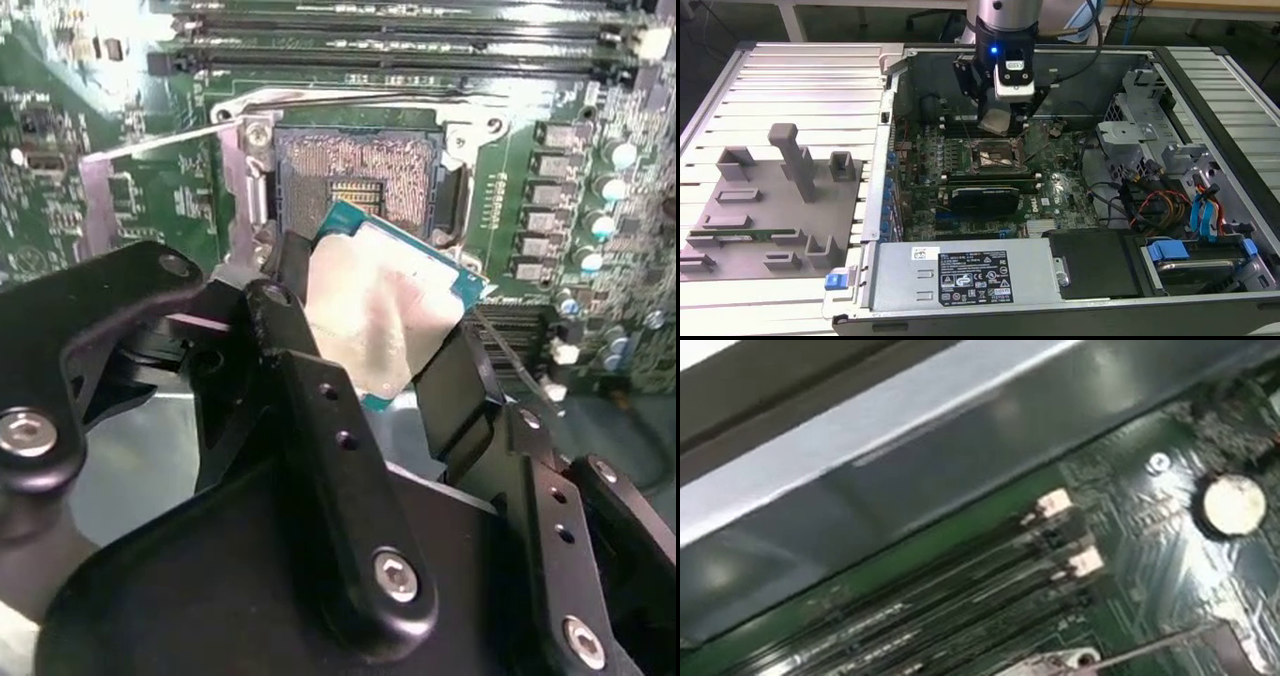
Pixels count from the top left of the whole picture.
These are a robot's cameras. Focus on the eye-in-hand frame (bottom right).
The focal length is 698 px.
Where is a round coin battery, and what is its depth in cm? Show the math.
Position in the image: (1231, 502)
Endpoints: (1191, 507), (1268, 507)
Span in pixels = 1268 - 1191 = 77 px
Real span ≈ 2.4 cm
Distance from the camera = focal length × real span / span in pixels = 698 × 2.4 / 77 = 21.8 cm
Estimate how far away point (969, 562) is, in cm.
22.9
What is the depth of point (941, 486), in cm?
19.2
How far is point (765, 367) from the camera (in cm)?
8.2
